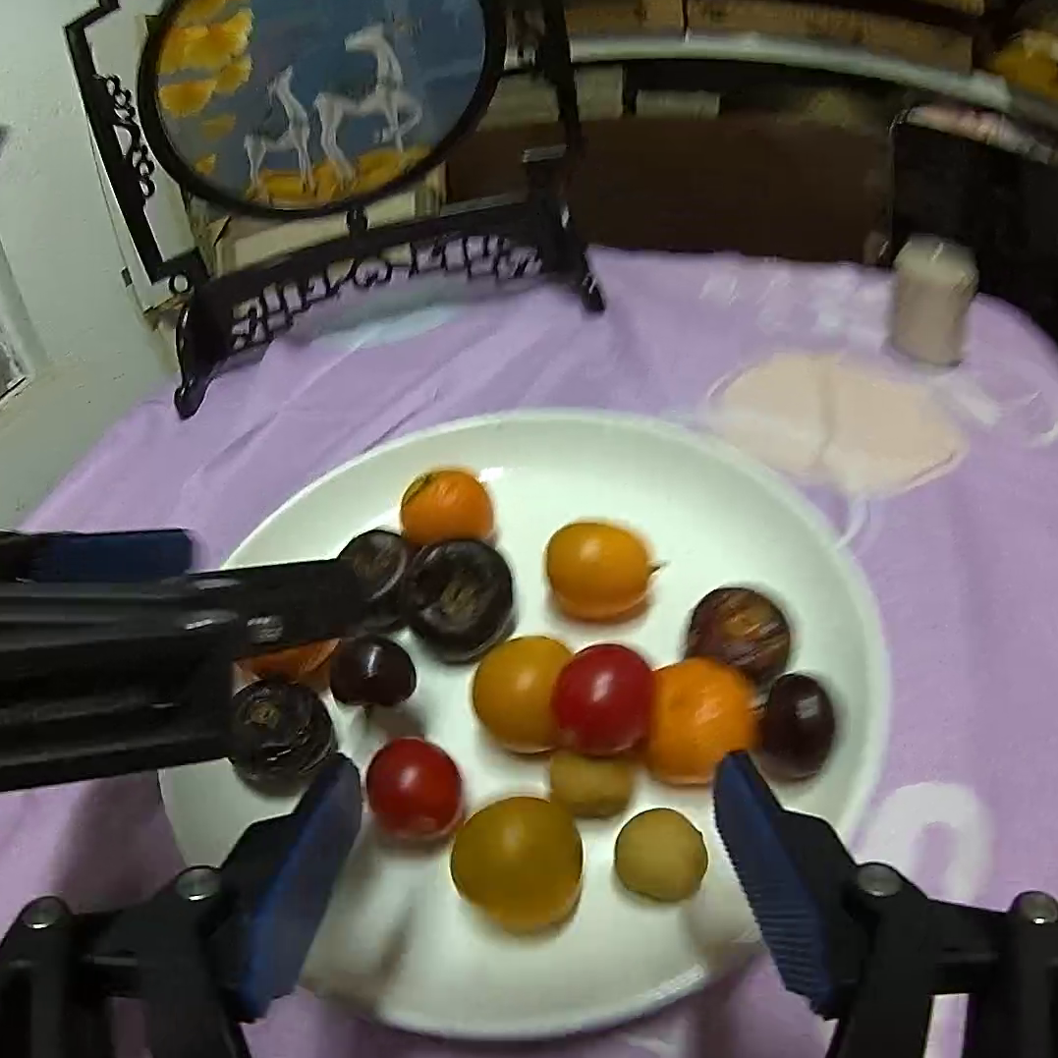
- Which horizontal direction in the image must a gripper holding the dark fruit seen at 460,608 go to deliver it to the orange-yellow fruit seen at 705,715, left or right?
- right
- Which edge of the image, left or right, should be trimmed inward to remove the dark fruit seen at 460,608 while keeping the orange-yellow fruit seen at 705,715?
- left
